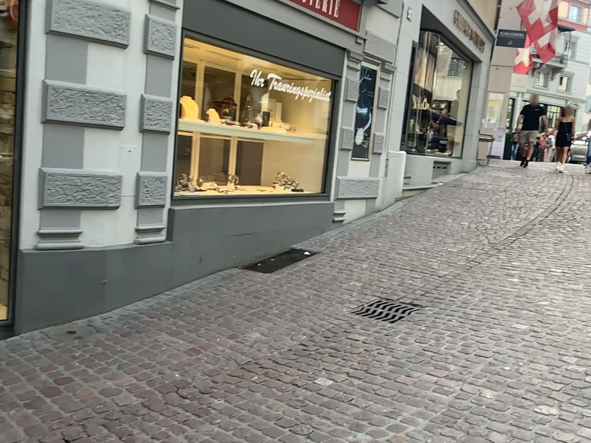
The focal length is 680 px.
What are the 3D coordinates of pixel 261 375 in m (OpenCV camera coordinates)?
(-0.18, 0.85, 3.74)

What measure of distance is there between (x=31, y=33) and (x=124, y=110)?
0.77m

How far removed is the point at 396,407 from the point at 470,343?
1164mm

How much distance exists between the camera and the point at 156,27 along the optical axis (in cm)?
493

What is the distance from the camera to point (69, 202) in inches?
178

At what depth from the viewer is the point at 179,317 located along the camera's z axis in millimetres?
4688

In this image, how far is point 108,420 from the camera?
3.24m

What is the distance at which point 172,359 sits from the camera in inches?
157

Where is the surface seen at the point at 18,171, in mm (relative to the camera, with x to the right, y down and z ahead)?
(-1766, -322, 4402)

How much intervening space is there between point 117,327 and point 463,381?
7.36 feet

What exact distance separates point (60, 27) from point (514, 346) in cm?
347

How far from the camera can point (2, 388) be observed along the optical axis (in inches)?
142

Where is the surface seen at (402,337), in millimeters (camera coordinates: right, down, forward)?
(694, 749, 4393)

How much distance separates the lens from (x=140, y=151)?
4935mm

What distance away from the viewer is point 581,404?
10.9 feet

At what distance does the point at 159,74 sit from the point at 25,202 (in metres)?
1.37

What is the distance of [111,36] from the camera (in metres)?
4.56
